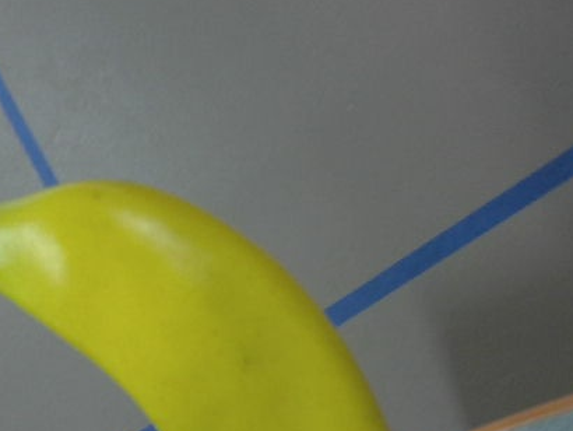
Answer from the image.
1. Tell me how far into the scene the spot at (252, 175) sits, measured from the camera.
12.6 in
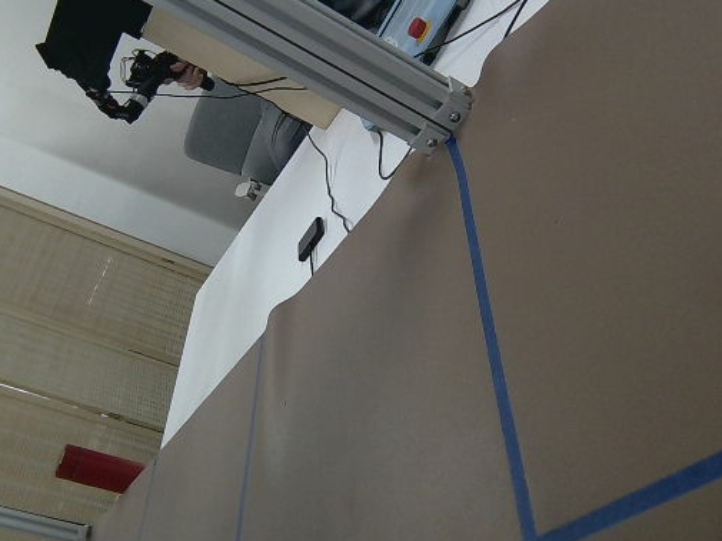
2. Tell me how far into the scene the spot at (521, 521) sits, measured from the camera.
14.3 in
